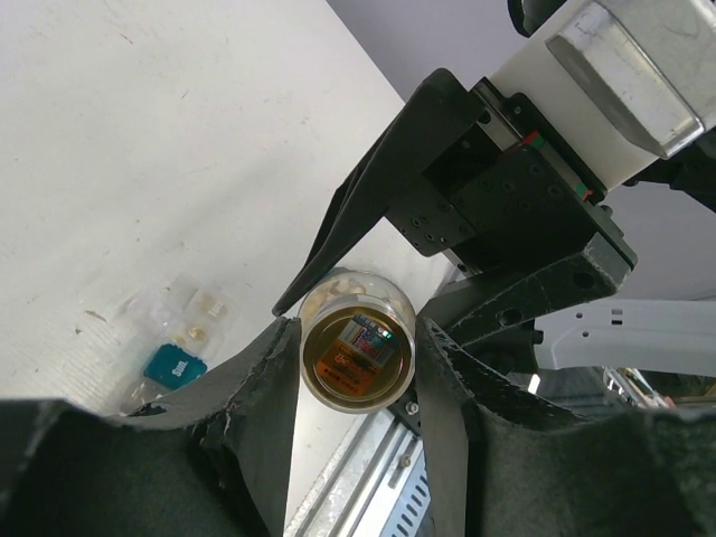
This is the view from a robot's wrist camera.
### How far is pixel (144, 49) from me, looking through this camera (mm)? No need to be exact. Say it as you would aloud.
four hundred fifteen millimetres

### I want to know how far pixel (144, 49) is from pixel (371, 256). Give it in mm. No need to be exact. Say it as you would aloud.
three hundred nine millimetres

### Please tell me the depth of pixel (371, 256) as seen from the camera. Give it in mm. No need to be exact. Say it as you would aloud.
five hundred ten millimetres

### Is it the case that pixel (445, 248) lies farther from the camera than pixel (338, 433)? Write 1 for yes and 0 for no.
0

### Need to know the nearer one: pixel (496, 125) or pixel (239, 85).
pixel (496, 125)

